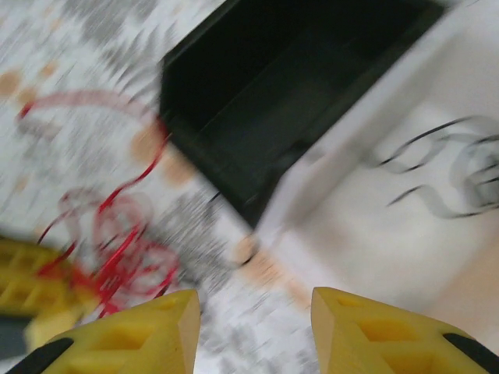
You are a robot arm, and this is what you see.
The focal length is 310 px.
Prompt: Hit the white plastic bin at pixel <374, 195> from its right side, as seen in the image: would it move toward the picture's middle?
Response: yes

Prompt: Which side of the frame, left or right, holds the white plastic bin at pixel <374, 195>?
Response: right

